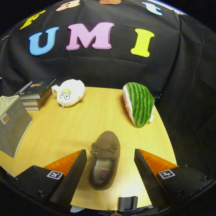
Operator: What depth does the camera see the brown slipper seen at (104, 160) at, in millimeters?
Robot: 232
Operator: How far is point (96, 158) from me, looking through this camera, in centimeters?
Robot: 23.6
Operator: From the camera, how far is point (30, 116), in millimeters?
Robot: 397
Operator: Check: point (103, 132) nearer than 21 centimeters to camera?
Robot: No
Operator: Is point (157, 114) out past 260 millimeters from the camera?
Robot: Yes
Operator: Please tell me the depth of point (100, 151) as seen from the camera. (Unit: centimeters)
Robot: 24.9
